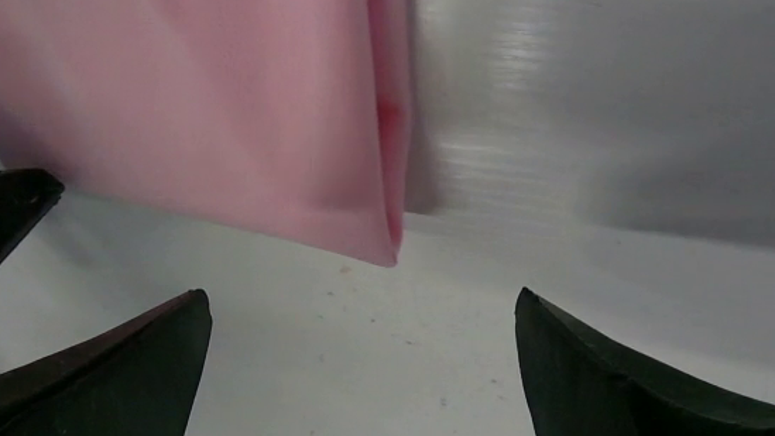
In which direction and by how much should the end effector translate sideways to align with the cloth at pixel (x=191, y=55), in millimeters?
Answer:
Left by 57 mm.
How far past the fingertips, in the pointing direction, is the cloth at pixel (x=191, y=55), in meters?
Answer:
Approx. 0.078 m.
